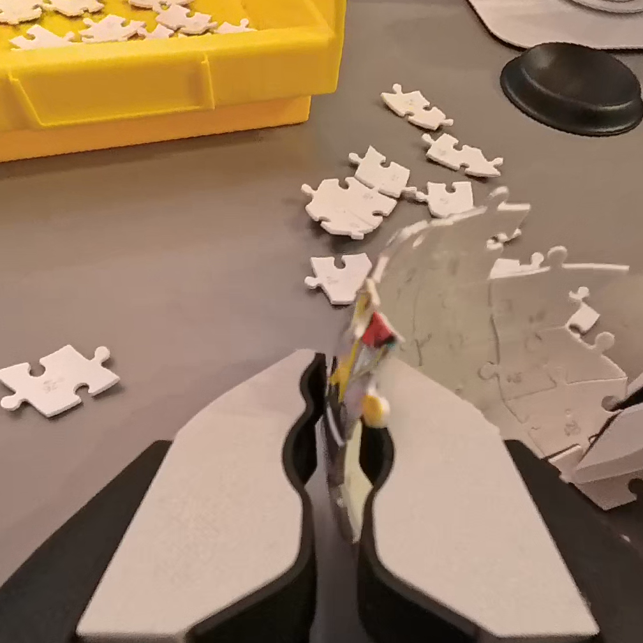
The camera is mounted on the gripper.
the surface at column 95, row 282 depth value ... 8.8 in
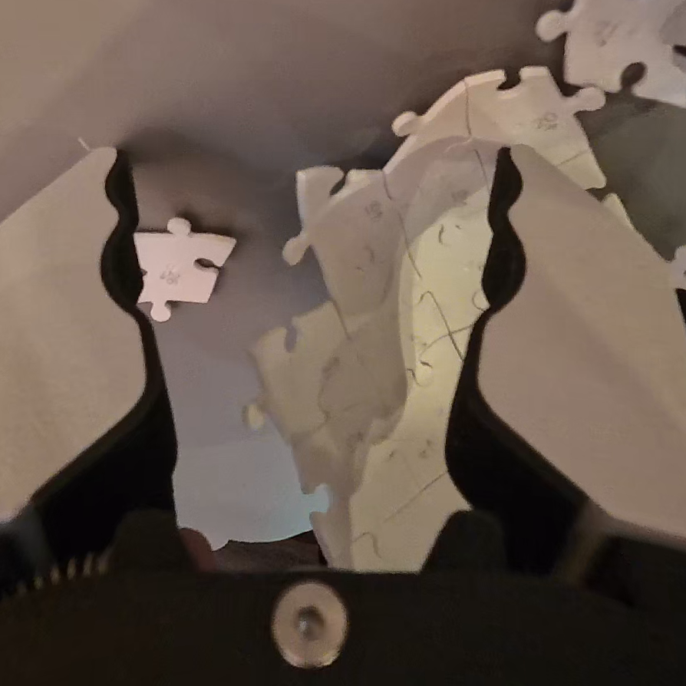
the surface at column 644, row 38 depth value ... 4.5 in
